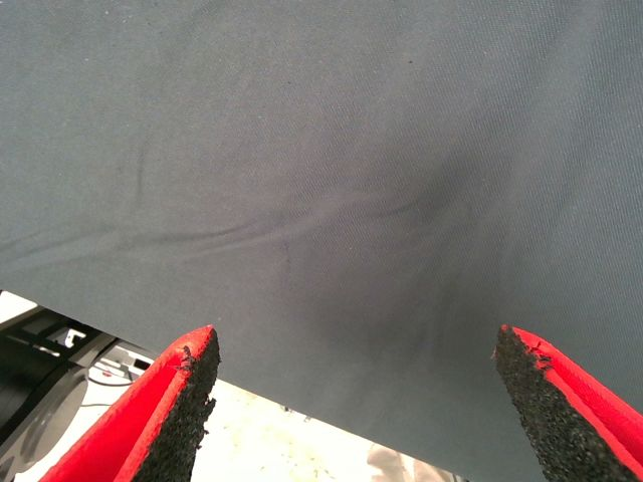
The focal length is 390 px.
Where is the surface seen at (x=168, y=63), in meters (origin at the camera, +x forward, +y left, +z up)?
(0.155, 0.063, 0.075)

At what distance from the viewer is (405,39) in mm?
148

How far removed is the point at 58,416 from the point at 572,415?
0.544 meters

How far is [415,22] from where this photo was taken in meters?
0.145

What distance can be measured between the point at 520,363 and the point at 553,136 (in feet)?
0.371

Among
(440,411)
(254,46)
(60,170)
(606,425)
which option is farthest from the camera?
(440,411)

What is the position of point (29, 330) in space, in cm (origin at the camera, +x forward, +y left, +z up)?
(54.2, 41.7, -11.7)

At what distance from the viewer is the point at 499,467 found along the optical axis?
0.744ft

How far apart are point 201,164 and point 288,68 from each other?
0.181ft

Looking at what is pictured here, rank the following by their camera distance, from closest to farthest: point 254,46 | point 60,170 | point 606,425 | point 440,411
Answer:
point 606,425, point 254,46, point 60,170, point 440,411

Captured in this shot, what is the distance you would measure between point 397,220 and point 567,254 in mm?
80

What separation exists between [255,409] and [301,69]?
1446 millimetres

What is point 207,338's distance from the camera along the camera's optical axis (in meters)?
0.088

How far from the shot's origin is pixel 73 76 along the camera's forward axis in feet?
0.521

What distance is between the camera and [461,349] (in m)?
0.198

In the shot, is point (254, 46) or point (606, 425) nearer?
point (606, 425)

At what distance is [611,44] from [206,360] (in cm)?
17.8

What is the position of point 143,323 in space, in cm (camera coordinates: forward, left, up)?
(20.3, 9.6, -4.0)

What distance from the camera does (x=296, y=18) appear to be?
147 mm

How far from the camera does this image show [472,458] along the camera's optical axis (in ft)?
0.739

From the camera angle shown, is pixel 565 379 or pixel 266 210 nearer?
pixel 565 379

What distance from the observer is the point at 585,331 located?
19.0cm

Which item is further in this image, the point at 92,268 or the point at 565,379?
the point at 92,268
